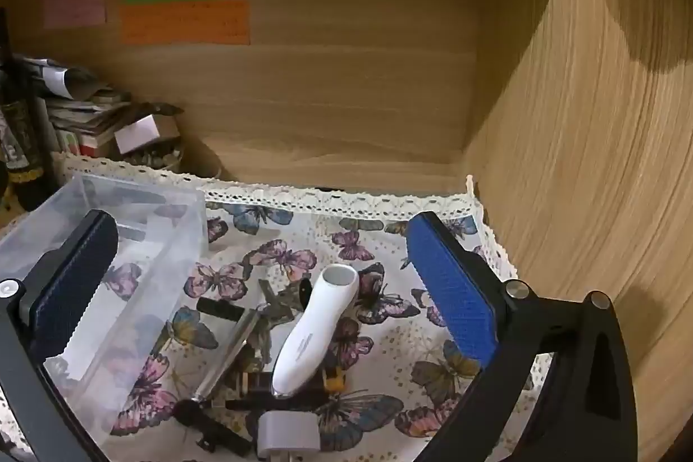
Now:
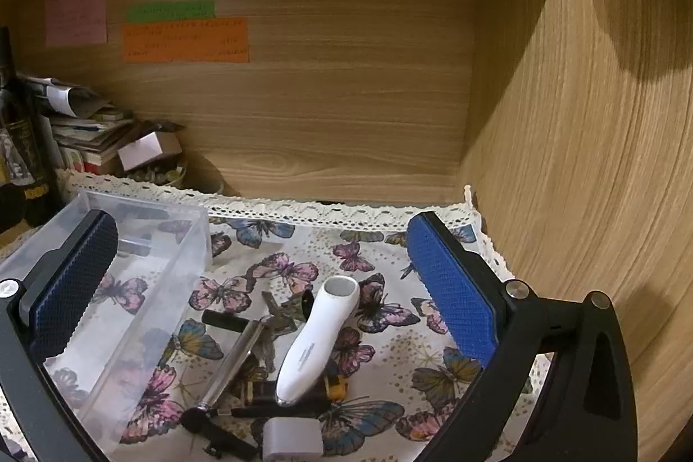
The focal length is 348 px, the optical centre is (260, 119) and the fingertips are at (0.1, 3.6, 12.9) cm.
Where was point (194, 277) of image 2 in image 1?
[189, 263]
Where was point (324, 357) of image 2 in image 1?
[322, 348]
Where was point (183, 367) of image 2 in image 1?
[177, 356]
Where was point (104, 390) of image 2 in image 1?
[95, 379]
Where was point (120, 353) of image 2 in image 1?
[112, 340]
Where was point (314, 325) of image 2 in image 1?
[312, 315]
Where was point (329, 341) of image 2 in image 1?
[327, 331]
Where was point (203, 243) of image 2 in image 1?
[199, 229]
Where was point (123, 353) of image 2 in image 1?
[115, 340]
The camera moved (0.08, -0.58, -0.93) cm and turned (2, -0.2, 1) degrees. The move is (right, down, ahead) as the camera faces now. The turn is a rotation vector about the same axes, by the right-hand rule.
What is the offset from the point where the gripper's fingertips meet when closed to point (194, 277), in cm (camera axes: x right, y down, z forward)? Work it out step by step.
Match in image 1: (189, 263)
Lens distortion: too large to triangulate
Depth ≈ 32.8 cm
Right of the camera ≈ -6.9 cm
Down from the camera ≈ 16.3 cm
From the fingertips = (right, down, depth) - fingertips = (-6.9, 16.3, 32.8) - (0.1, 3.6, 12.9) = (-7.0, 12.7, 19.9) cm
If I closed now, would that point be between the fingertips? no
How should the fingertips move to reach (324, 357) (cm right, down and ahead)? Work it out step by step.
Match in image 1: (322, 348)
Lens distortion: too large to triangulate
Depth ≈ 21.9 cm
Right of the camera ≈ 4.9 cm
Down from the camera ≈ 18.3 cm
From the fingertips = (right, down, depth) - fingertips = (4.9, 18.3, 21.9) - (0.1, 3.6, 12.9) = (4.8, 14.7, 9.0) cm
If I closed now, would that point be between the fingertips? no
